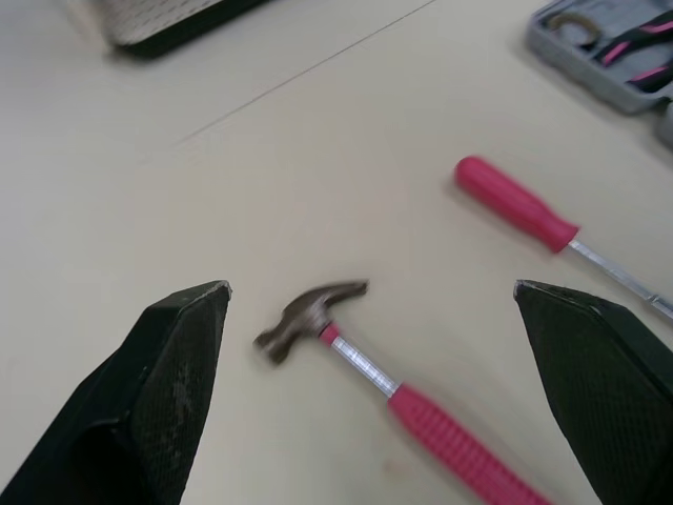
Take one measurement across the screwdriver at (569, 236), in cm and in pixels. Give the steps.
Physical span ~ 2.1 cm
Opposite edges: (559, 251), (578, 225)
Span in pixels = sqrt((578 - 559)**2 + (251 - 225)**2) = 32 px
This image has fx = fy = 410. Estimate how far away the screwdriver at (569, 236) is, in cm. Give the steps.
Distance = focal length * physical span / span in pixels = 410 * 2.1 / 32 = 26.9 cm
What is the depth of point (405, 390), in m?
0.218
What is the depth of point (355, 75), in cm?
35.1
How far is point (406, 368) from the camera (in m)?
0.234
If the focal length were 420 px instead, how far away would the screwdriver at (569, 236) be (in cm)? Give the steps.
Distance = focal length * physical span / span in pixels = 420 * 2.1 / 32 = 27.6 cm
